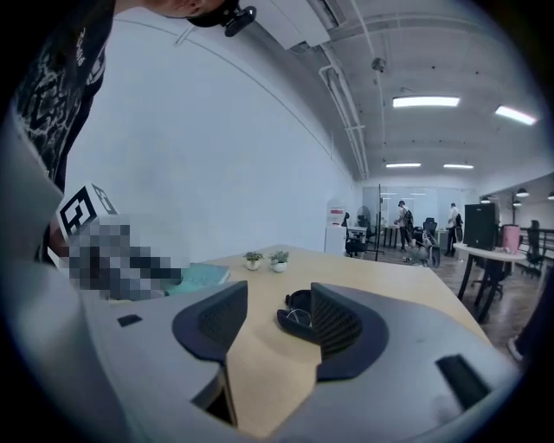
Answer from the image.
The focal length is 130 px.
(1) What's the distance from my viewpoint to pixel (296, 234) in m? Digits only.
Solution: 1.38
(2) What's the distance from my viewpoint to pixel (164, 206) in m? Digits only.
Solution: 0.49
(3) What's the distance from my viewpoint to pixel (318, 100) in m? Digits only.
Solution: 1.93
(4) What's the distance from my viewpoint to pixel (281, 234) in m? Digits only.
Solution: 1.18
